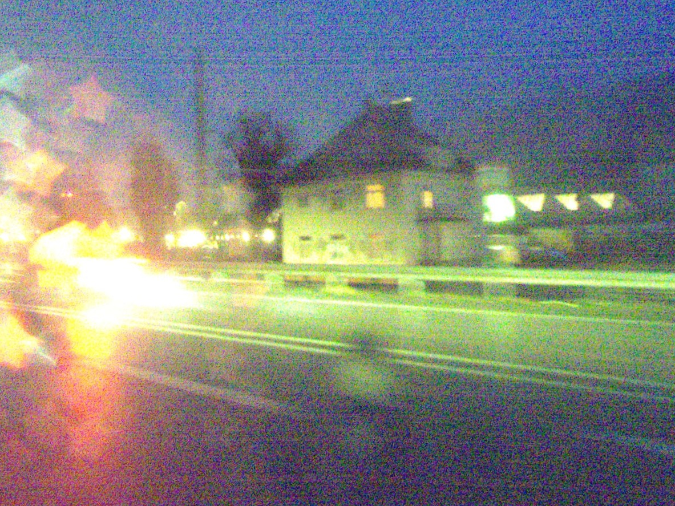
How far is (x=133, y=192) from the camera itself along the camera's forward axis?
66230 millimetres

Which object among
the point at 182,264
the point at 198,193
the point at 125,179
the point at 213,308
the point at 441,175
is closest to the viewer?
the point at 213,308

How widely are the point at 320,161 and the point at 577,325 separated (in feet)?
127

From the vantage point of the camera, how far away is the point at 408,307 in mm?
12447

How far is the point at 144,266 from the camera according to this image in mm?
13354

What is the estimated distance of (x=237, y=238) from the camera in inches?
2433

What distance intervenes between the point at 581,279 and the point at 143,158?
205 ft

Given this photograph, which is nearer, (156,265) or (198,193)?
(156,265)

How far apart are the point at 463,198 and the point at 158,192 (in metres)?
37.6

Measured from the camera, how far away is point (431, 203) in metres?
44.3

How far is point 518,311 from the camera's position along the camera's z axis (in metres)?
12.2

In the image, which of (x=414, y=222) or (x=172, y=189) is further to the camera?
(x=172, y=189)

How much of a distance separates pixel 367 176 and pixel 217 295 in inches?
1084

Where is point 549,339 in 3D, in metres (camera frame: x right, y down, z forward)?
(4.20, 1.66, 12.07)

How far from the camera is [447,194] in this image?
152 feet

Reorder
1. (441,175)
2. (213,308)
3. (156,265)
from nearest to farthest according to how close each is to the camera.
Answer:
1. (213,308)
2. (156,265)
3. (441,175)

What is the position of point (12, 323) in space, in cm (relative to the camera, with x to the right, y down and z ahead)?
(-616, 131, 1025)

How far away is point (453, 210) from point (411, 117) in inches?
500

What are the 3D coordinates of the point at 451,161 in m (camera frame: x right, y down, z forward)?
(9.23, -7.35, 47.88)

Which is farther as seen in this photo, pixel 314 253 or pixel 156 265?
pixel 314 253

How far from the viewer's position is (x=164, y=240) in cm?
5972

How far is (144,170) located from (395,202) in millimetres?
36881

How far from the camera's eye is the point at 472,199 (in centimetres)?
4990
